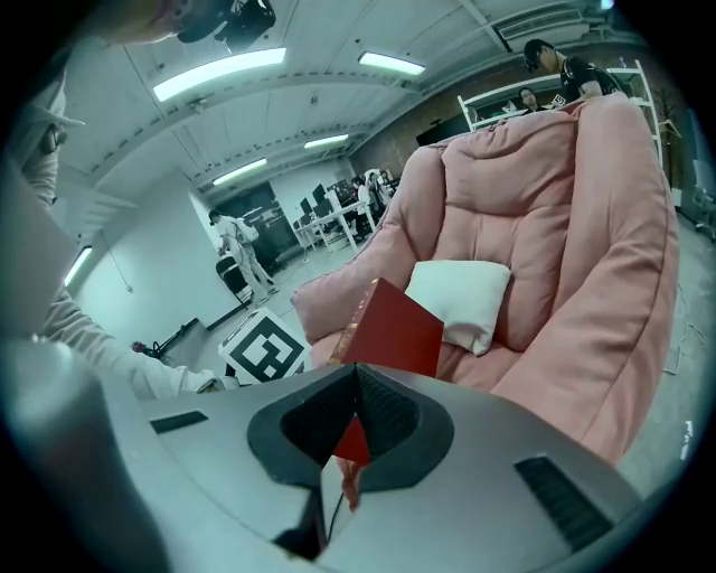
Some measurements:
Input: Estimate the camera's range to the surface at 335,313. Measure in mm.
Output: Approximately 450 millimeters
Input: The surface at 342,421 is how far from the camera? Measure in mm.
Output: Approximately 90 millimeters
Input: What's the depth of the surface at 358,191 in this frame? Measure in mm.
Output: Approximately 2850 millimeters
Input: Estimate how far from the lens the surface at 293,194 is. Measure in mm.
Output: Approximately 4237 millimeters
